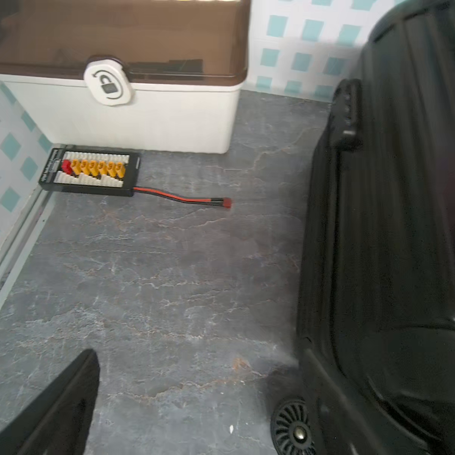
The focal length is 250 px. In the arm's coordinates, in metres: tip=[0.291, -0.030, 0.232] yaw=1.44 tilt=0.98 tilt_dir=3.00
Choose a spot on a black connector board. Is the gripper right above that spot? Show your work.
Black connector board: pixel (98, 171)
Where the gripper would land: (191, 371)
Offset right in the picture ~ -0.146 m
Offset up in the picture ~ 0.253 m
Picture right, in the arm's axes = (cos(yaw), sin(yaw)) = (cos(1.44), sin(1.44)) = (0.130, 0.991)
Picture up, in the arm's axes = (-sin(yaw), cos(yaw)) = (-0.991, 0.130)
Move = offset right * picture right + offset up * picture up = -0.146 * (0.130, 0.991) + 0.253 * (-0.991, 0.130) = (-0.270, -0.112) m
Goal = tip + move = (0.291, -0.030) + (-0.270, -0.112) = (0.021, -0.142) m
Length of the move = sqrt((-0.270)**2 + (-0.112)**2) = 0.292 m
Lined up (within 0.02 m)? 0.292 >= 0.02, so no
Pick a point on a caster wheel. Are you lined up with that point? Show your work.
Caster wheel: pixel (293, 440)
Where the gripper would land: (191, 371)
Offset right in the picture ~ 0.093 m
Offset up in the picture ~ -0.052 m
Picture right, in the arm's axes = (cos(yaw), sin(yaw)) = (cos(1.44), sin(1.44)) = (0.130, 0.991)
Picture up, in the arm's axes = (-sin(yaw), cos(yaw)) = (-0.991, 0.130)
Move = offset right * picture right + offset up * picture up = 0.093 * (0.130, 0.991) + (-0.052) * (-0.991, 0.130) = (0.064, 0.085) m
Goal = tip + move = (0.291, -0.030) + (0.064, 0.085) = (0.355, 0.055) m
Length of the move = sqrt(0.064**2 + 0.085**2) = 0.106 m
Lined up (within 0.02 m)? 0.106 >= 0.02, so no
